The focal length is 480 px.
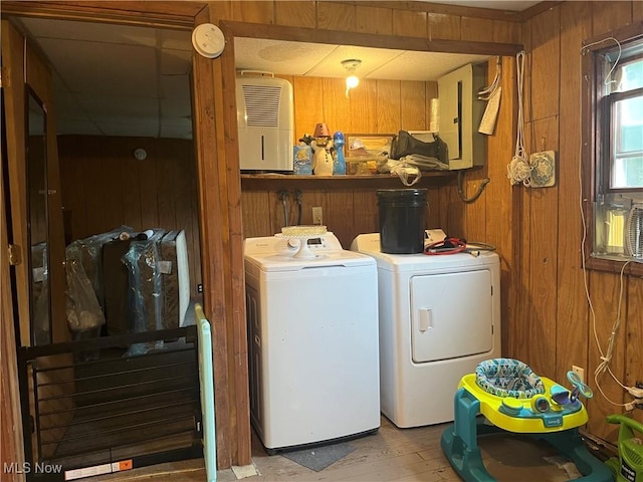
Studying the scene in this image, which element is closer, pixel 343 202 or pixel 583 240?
pixel 583 240

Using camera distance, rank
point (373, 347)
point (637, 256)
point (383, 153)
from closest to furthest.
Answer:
point (637, 256) < point (373, 347) < point (383, 153)

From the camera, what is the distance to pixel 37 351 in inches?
81.1

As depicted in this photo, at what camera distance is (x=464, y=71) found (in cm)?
282

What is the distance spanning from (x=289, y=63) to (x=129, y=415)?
2256 millimetres

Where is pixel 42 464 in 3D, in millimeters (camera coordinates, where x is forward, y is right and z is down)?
(2127, -1245, 998)

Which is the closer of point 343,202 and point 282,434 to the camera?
point 282,434

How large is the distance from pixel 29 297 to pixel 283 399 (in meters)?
1.28

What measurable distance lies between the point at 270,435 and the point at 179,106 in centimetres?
299

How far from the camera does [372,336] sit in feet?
8.00

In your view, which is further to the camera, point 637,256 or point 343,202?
point 343,202

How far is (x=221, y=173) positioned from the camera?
6.97 ft

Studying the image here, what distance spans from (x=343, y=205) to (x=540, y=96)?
4.27 ft

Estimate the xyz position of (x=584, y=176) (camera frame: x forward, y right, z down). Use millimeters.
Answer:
(2221, 1225, -302)

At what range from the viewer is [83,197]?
222 inches

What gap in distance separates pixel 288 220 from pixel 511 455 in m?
1.78

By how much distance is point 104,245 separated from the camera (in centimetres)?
370

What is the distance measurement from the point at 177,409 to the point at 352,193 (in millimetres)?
1725

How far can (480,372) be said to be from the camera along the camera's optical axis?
2205mm

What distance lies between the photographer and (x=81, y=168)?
562cm

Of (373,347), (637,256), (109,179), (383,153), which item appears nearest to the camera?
(637,256)

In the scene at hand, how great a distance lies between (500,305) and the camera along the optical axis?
9.05ft

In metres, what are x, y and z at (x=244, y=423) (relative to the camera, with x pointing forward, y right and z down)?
(2.25, -0.36, 0.86)
